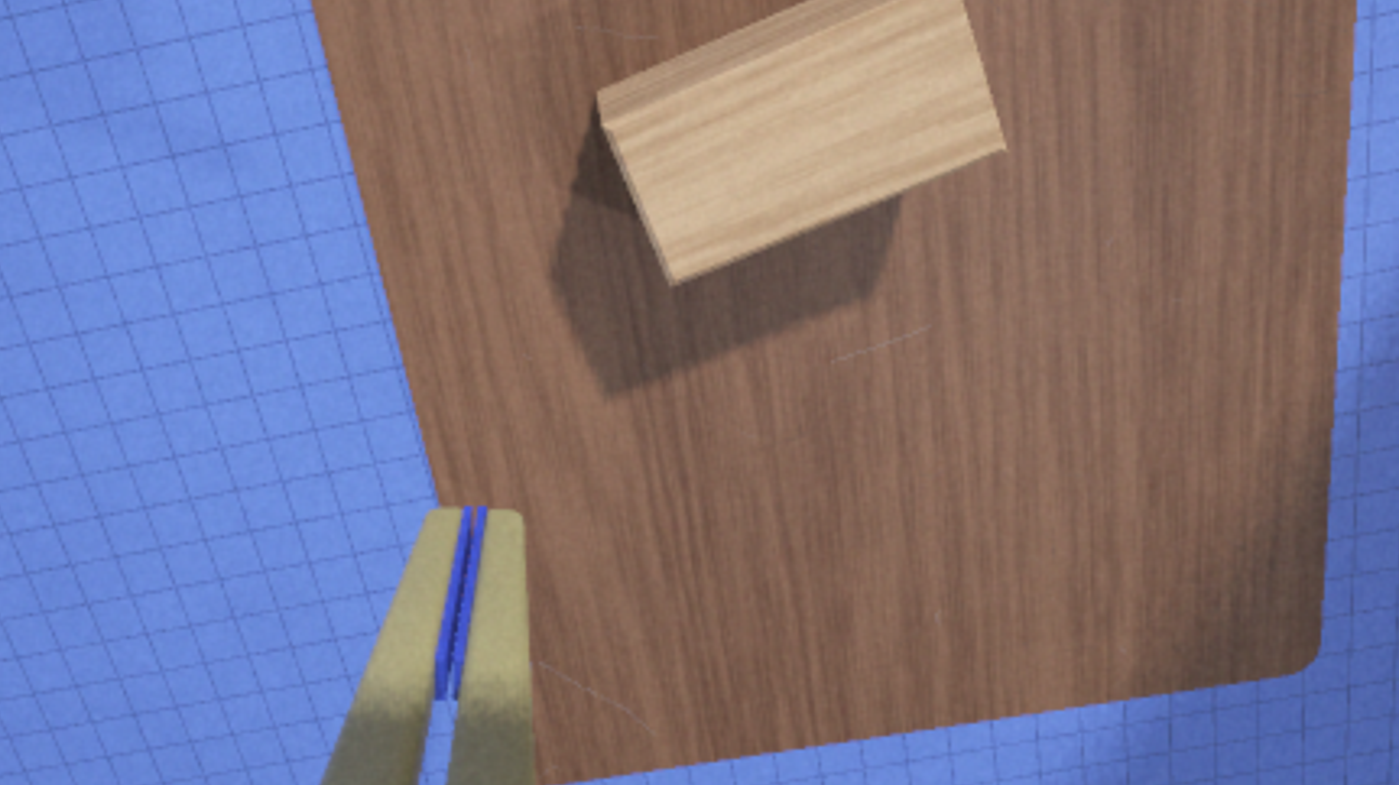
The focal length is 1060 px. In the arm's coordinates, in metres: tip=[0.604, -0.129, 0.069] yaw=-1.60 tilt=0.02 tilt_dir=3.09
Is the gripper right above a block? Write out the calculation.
Block: pixel (803, 118)
Going straight down, the gripper lands at: (516, 269)
Offset right in the picture ≈ 0.053 m
Offset up in the picture ≈ 0.045 m
Picture right, in the arm's axes = (cos(yaw), sin(yaw)) = (cos(-1.60), sin(-1.60)) = (-0.029, -1.000)
Picture up, in the arm's axes = (-sin(yaw), cos(yaw)) = (1.000, -0.029)
Move = offset right × picture right + offset up × picture up = 0.053 × (-0.029, -1.000) + 0.045 × (1.000, -0.029) = (0.043, -0.054) m
New position = tip + move = (0.604, -0.129) + (0.043, -0.054) = (0.647, -0.183) m
Length of the move = √(0.043² + (-0.054)²) = 0.069 m
Lined up (within 0.02 m)? 0.069 ≥ 0.02, so no
